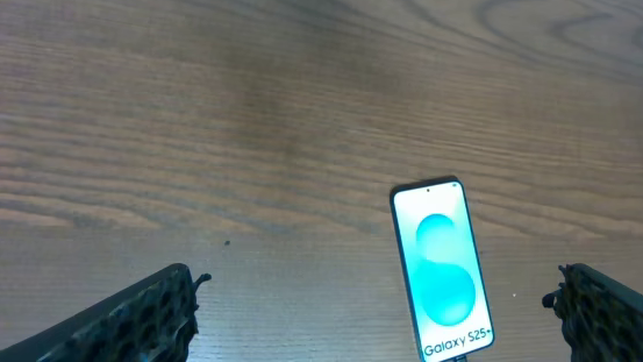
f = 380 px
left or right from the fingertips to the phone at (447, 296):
right
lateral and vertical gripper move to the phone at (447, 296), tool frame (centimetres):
right by 6.7, down by 19.7
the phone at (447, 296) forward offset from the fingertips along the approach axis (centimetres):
18.1
